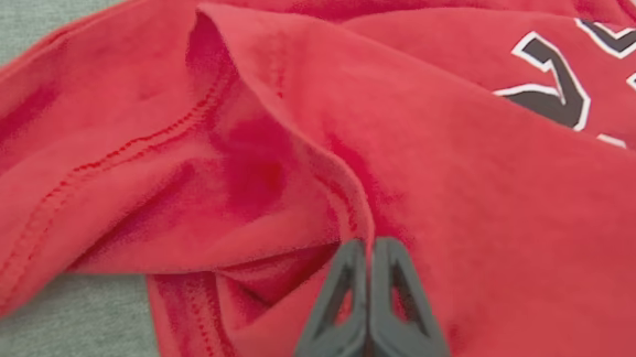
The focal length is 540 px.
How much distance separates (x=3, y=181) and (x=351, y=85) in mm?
88

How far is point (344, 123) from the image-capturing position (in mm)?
139

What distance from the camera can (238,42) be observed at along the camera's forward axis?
150 mm

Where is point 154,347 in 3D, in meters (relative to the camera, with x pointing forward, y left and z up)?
(0.142, 0.043, -0.045)

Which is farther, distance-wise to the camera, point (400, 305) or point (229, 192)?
point (229, 192)

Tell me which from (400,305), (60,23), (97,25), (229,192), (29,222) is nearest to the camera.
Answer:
(400,305)

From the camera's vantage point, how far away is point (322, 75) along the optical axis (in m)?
0.148

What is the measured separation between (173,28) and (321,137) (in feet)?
0.284

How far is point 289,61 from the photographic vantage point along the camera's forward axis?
0.492 feet

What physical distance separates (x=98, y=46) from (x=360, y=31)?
0.297 ft

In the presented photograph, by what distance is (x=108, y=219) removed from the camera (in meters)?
0.140

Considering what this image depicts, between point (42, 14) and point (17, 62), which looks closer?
point (17, 62)

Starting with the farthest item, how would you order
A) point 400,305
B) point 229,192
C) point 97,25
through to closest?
point 97,25 → point 229,192 → point 400,305

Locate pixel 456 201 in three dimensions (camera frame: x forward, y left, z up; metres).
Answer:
(0.135, -0.036, -0.006)

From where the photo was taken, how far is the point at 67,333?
14.1 cm

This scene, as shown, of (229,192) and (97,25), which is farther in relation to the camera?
(97,25)

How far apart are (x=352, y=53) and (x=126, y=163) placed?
0.069 m

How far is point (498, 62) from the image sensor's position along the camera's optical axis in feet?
0.633

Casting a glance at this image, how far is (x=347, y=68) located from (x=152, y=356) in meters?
0.093

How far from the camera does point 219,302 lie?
14.5cm

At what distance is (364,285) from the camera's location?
3.61 inches

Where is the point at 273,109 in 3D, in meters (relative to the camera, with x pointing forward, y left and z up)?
(0.137, 0.011, 0.017)
